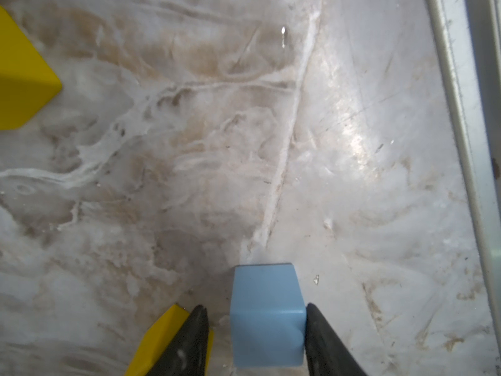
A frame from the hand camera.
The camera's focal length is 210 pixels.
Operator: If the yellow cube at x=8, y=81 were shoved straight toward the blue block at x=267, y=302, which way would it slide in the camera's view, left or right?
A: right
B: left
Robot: A
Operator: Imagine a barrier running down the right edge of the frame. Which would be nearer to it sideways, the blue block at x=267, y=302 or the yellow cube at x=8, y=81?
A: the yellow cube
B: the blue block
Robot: B
